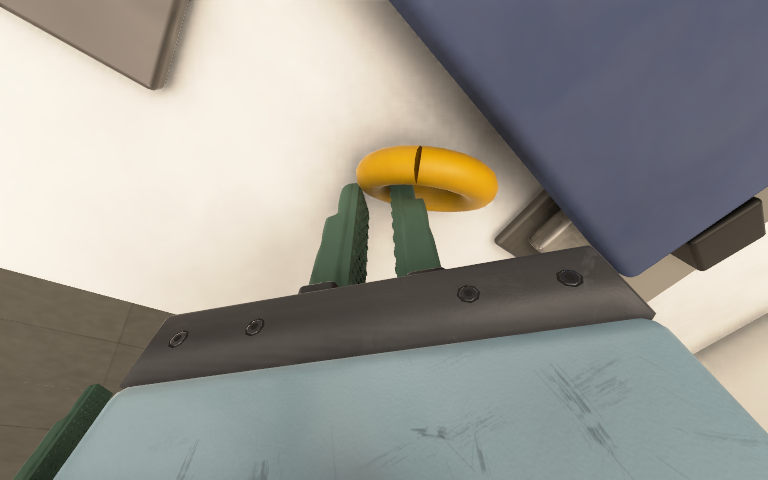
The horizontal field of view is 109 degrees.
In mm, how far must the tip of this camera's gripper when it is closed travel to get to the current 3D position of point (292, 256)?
78

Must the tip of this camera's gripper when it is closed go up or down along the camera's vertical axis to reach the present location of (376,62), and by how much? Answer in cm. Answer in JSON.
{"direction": "up", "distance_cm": 6.0}

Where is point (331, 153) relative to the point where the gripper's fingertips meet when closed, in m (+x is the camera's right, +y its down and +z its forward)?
(-0.026, -0.023, 0.001)

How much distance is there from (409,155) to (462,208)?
2.10 inches

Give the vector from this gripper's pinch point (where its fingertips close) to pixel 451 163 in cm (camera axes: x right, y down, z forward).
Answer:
(2.9, -0.4, -4.6)

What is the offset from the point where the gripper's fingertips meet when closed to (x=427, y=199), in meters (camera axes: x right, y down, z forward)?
(0.028, 0.002, 0.007)

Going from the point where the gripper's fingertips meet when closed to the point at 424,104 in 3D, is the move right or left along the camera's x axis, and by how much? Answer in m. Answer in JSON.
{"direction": "right", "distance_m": 0.024}

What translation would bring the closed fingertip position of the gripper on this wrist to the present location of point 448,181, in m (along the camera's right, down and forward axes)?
(0.028, 0.002, -0.043)

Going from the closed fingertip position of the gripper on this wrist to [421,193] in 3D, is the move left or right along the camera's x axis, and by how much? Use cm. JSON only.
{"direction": "right", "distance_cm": 2.4}

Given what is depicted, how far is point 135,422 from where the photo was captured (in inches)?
2.08

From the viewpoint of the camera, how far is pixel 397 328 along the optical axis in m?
0.06

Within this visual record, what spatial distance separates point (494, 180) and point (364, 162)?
56mm

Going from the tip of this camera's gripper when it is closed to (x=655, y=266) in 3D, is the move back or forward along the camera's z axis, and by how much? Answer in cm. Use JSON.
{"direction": "forward", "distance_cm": 6.4}

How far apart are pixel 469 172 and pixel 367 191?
0.05 metres

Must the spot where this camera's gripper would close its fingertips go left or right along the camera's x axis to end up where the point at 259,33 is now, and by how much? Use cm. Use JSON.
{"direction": "left", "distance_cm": 5.1}

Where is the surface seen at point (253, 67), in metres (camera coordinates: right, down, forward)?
(-0.060, -0.079, 0.125)

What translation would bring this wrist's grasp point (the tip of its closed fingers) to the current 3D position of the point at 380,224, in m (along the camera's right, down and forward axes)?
(0.000, 0.015, 0.032)

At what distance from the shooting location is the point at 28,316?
42.93 inches

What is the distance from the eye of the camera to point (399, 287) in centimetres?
6.5

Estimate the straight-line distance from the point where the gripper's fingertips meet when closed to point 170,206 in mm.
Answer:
118
